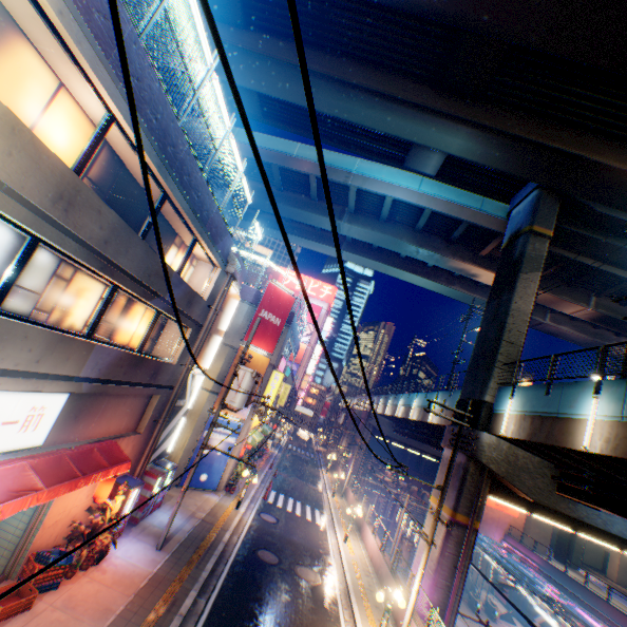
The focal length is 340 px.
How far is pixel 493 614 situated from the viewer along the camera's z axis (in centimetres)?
3401

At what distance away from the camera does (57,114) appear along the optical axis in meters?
6.80

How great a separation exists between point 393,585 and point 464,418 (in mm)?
9182

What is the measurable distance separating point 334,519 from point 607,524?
638 inches

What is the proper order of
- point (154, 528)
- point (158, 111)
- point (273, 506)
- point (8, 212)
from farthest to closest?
point (273, 506)
point (154, 528)
point (158, 111)
point (8, 212)

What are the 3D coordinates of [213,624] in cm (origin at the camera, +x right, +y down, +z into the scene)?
(-321, 999, 1051)

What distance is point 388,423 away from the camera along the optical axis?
47.7m

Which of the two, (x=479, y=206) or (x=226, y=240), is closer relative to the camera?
(x=226, y=240)

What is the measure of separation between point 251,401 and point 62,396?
707 cm

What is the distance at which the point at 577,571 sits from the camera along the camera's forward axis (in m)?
43.4

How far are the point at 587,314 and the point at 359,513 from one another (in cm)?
2573

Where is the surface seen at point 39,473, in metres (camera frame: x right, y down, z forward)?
(-6.41, 3.74, 7.65)

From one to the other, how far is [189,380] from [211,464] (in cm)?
791

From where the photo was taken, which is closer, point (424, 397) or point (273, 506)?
point (273, 506)

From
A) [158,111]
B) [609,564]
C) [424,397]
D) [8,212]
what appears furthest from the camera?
[609,564]

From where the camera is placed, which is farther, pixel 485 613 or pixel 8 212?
pixel 485 613

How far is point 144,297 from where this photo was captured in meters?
10.1

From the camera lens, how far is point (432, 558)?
16777 mm

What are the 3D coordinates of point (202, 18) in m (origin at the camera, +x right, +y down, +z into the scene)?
(-6.58, -17.33, 20.19)

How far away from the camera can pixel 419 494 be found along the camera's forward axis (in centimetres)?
5223

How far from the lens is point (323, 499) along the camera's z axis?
30049 millimetres

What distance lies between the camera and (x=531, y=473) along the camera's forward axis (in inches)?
658

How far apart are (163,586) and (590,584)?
167ft
